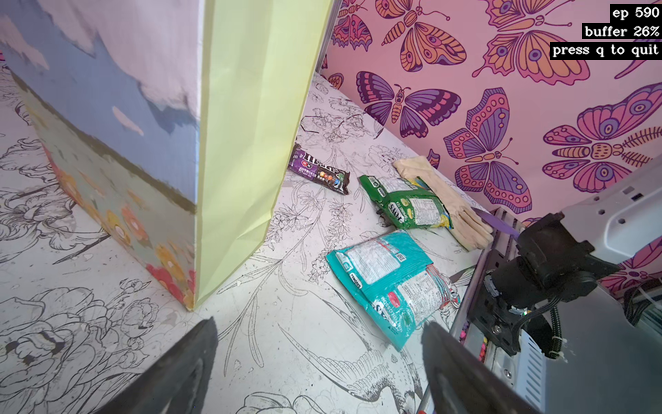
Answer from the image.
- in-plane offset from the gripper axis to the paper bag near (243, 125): 4.4 cm left and 6.5 cm up
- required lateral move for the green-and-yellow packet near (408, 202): right
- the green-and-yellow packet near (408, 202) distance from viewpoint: 41.6 cm
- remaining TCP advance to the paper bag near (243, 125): 7.5 cm
